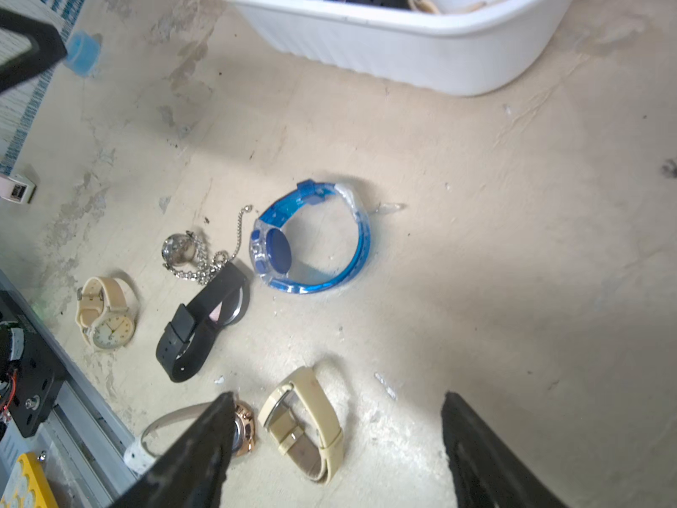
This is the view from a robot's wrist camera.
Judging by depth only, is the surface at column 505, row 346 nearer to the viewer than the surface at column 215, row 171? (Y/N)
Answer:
Y
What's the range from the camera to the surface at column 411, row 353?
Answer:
16.8 cm
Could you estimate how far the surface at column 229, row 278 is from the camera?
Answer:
21.6 cm
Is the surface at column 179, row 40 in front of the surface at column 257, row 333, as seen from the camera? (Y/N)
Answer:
N
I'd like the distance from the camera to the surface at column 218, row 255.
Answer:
24.0 cm
